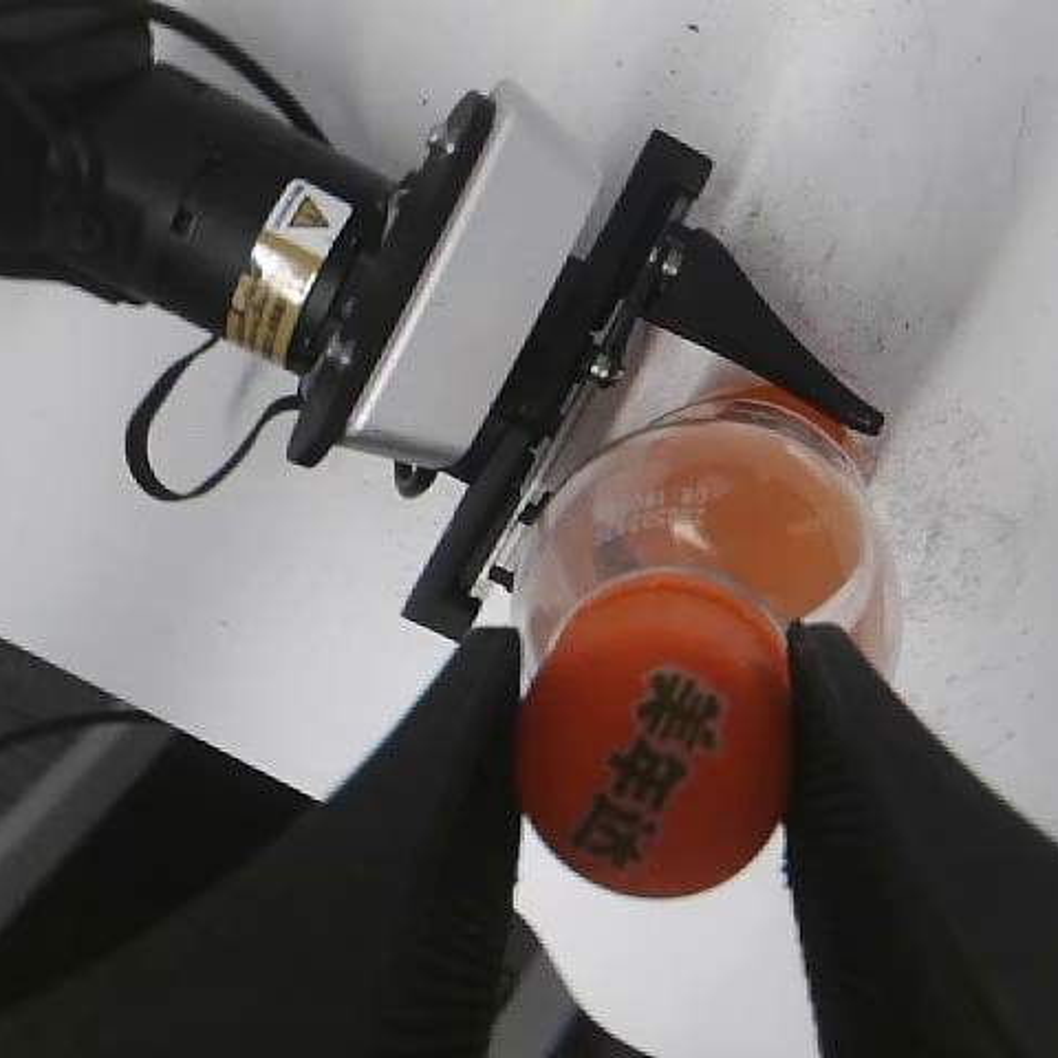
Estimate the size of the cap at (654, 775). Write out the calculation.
Physical size: about 3.2 cm
Endpoints: (654, 574), (654, 895)
Size in pixels = 895 - 574 = 321 px
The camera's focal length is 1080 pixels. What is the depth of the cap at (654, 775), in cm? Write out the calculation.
Depth = focal length * physical size / size in pixels = 1080 * 3.2 / 321 = 10.8 cm
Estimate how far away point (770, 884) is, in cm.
35.5
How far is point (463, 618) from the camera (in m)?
0.28
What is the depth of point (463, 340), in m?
0.20
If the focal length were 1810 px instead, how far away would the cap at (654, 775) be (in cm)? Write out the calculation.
Depth = focal length * physical size / size in pixels = 1810 * 3.2 / 321 = 18.0 cm
